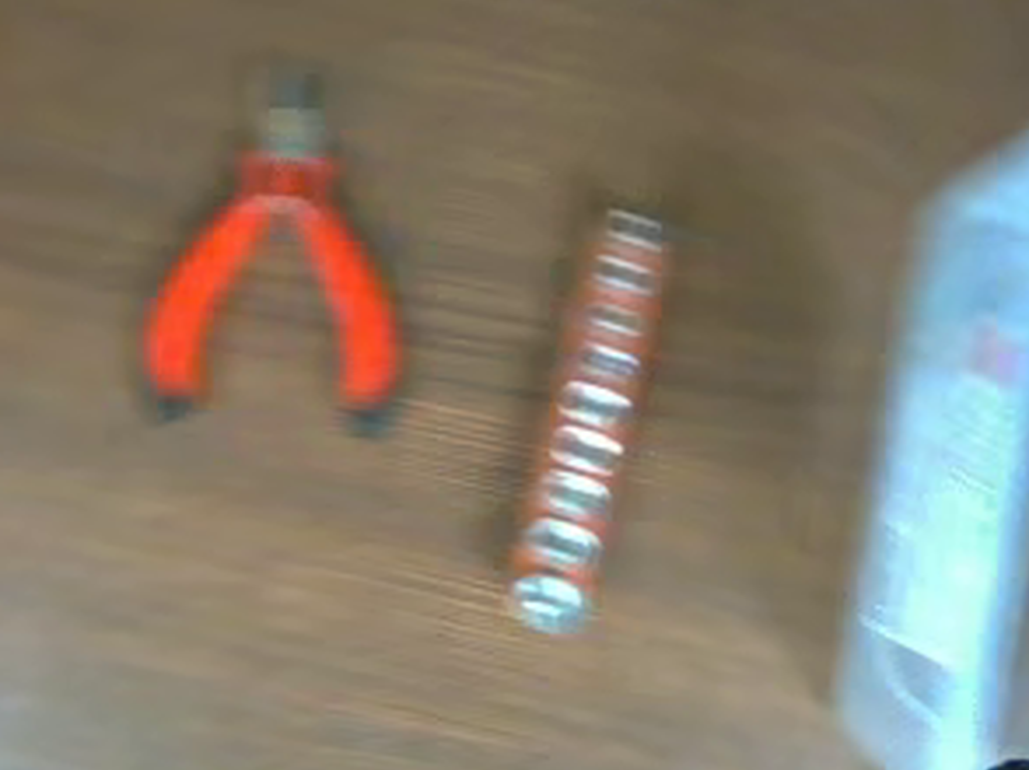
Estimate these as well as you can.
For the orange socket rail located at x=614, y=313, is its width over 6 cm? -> no
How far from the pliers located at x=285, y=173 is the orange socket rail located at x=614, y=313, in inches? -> approx. 4.1 in
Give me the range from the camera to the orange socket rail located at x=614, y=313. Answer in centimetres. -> approx. 32.8 cm
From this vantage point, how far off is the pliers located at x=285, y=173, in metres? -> approx. 0.331 m
